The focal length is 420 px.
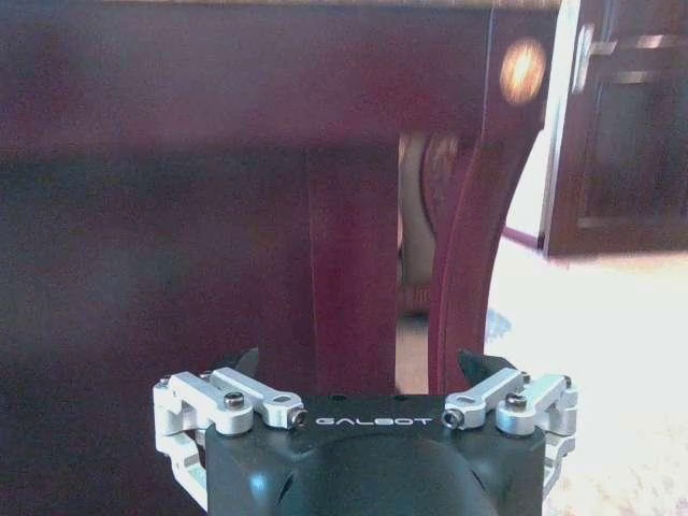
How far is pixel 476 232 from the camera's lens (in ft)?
1.550
